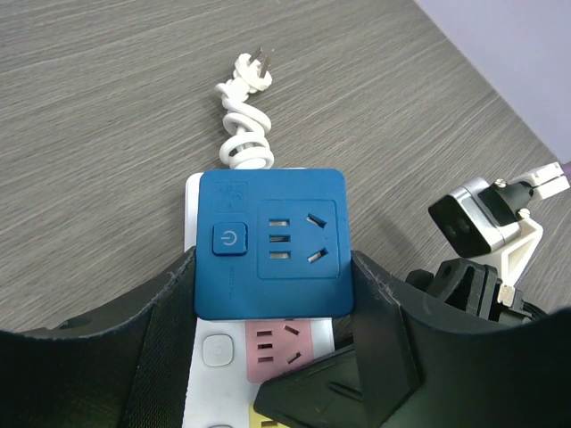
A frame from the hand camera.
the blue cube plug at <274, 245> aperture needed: 6 centimetres
